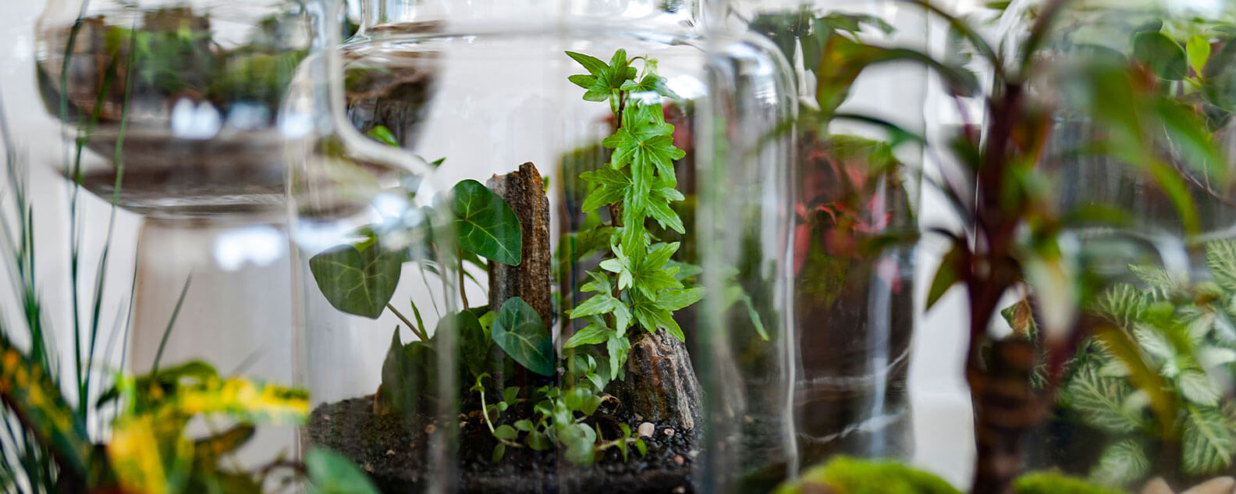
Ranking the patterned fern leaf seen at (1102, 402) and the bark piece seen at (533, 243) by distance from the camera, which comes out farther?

bark piece

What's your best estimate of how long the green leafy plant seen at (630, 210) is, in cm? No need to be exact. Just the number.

15

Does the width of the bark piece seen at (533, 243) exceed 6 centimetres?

nope

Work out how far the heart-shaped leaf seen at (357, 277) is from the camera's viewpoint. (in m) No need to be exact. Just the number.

0.43

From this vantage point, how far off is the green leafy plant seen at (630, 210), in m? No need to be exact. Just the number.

0.42

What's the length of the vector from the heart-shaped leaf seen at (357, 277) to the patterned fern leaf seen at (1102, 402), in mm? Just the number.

328

